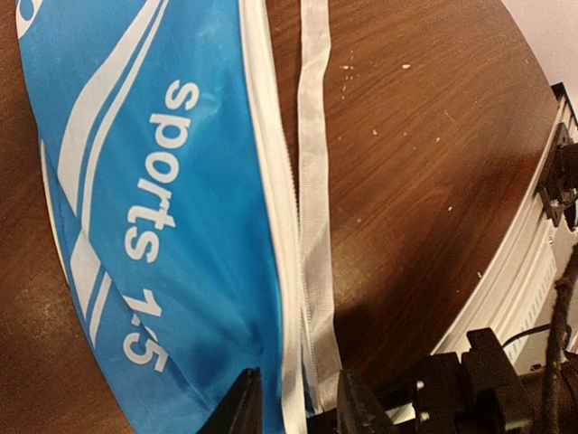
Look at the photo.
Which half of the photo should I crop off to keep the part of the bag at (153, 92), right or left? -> right
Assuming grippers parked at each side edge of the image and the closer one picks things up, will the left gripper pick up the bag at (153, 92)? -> yes
